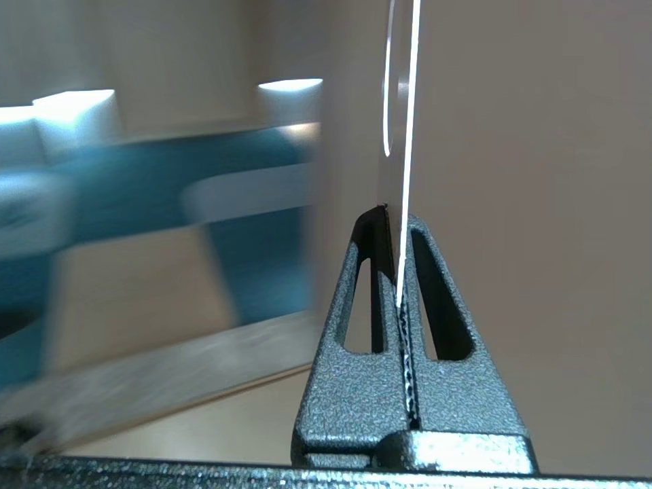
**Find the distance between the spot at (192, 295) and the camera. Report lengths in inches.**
61.3 in

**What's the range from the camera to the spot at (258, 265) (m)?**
1.690 m

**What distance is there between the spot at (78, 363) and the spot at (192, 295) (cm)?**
39.6 cm

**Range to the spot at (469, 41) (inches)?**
16.1 in

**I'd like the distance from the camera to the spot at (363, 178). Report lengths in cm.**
80.2 cm

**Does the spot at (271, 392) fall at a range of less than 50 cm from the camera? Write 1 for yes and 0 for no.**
0

